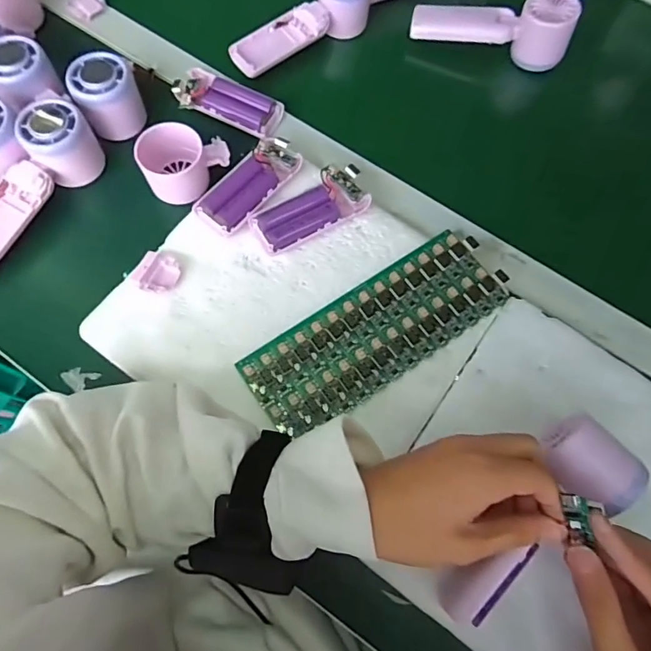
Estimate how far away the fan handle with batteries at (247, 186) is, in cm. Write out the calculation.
Opposite edges: (208, 222), (288, 143)
Real size ≈ 10.2 cm
Size in the image = √((288 − 208)² + (222 − 143)²) = 112 px
Focal length ≈ 470 px
Depth = focal length × real size ÷ size in the image = 470 × 10.2 ÷ 112 = 42.8 cm
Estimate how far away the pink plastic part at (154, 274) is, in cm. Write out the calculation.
Opposite edges: (127, 276), (181, 275)
Real size ≈ 4.5 cm
Size in the image = √((181 − 127)² + (276 − 275)²) = 54 px
Depth = focal length × real size ÷ size in the image = 470 × 4.5 ÷ 54 = 39.2 cm
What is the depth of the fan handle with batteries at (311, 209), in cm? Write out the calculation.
Opposite edges: (253, 227), (360, 172)
Real size ≈ 10.7 cm
Size in the image = √((360 − 253)² + (227 − 172)²) = 120 px
Depth = focal length × real size ÷ size in the image = 470 × 10.7 ÷ 120 = 41.9 cm
